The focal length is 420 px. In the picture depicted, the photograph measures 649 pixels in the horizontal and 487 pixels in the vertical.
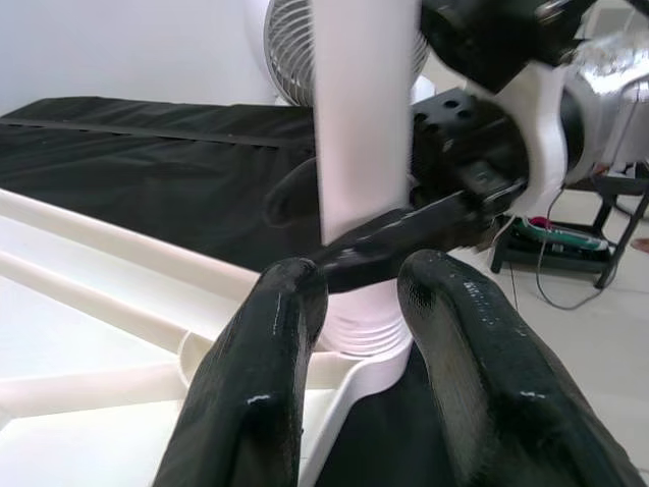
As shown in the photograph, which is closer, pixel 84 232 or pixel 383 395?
pixel 383 395

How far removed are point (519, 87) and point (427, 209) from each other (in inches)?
2.32

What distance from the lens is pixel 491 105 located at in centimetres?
17.6

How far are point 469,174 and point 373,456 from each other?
0.14m

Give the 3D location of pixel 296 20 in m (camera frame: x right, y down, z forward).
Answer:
(-0.035, -0.284, 0.530)

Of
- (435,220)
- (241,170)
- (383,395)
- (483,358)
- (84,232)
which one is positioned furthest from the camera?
(241,170)

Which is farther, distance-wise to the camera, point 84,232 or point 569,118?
point 84,232

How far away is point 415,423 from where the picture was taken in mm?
208

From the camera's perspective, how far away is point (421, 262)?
0.307ft

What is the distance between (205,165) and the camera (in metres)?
0.46

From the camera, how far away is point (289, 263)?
9.3 cm

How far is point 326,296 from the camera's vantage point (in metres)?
0.09

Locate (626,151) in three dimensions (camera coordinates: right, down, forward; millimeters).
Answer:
(143, -44, 195)

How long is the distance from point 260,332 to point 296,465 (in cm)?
2.2

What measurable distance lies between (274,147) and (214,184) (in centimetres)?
9.9

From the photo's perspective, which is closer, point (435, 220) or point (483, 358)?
point (483, 358)

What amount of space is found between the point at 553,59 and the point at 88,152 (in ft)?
1.69

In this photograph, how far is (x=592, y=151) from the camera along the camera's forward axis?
191mm

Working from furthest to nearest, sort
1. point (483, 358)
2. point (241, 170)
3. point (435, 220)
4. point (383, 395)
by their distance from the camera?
point (241, 170) > point (383, 395) > point (435, 220) > point (483, 358)

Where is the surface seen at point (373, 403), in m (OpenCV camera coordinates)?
(0.026, 0.084, 0.218)

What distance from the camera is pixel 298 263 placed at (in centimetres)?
9.2

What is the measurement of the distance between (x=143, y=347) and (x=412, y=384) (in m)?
0.15

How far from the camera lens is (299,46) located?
0.55m
